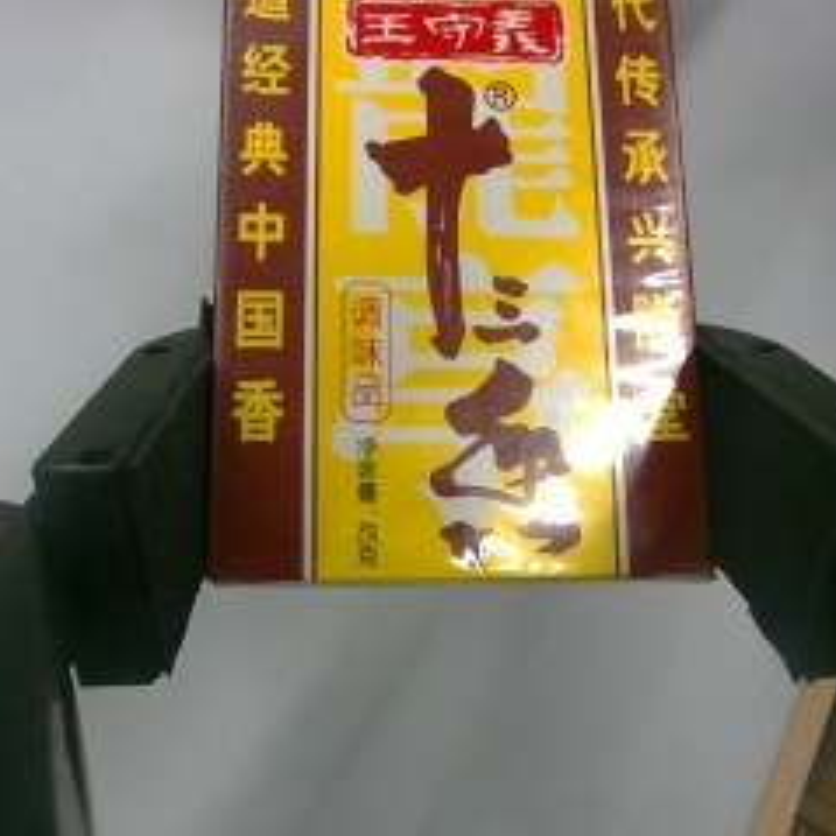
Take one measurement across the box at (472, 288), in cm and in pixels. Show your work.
True span: about 5.3 cm
Edge pixels: (218, 288), (690, 288)
Span in the image = 690 - 218 = 472 px
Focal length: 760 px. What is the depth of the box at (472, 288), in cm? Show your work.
Distance = focal length * true span / span in the image = 760 * 5.3 / 472 = 8.5 cm
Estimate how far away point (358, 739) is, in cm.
15.8
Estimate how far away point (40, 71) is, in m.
0.232
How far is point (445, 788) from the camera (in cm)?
15.5
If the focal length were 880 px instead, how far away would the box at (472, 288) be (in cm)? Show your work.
Distance = focal length * true span / span in the image = 880 * 5.3 / 472 = 9.9 cm
